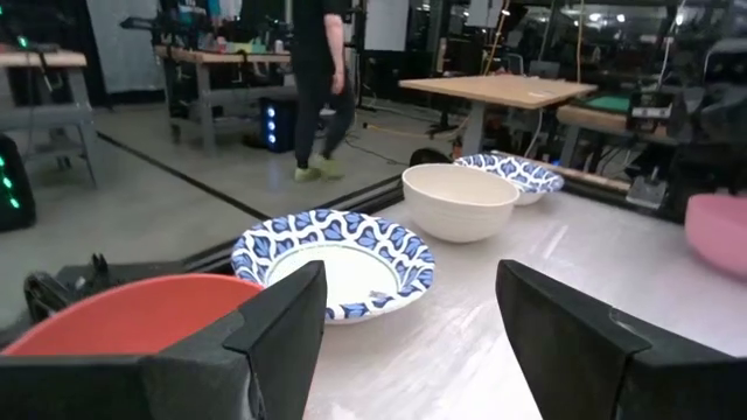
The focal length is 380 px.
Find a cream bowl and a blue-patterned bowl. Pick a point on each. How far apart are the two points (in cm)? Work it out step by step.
Cream bowl: pixel (460, 214), depth: about 44.1 cm
Blue-patterned bowl: pixel (377, 258), depth: about 41.6 cm
Difference across the image: about 10.8 cm
Depth difference = 44.1 - 41.6 = 2.5 cm
Straight-line distance = sqrt(difference across the image^2 + depth difference^2) = sqrt(10.8^2 + 2.5^2) = 11.1 cm
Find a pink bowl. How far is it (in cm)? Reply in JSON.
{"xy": [725, 238], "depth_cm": 44.8}
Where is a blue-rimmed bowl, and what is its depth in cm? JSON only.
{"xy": [498, 162], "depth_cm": 72.2}
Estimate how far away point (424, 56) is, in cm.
371.9
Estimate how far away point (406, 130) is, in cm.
375.4
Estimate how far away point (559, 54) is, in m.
3.157
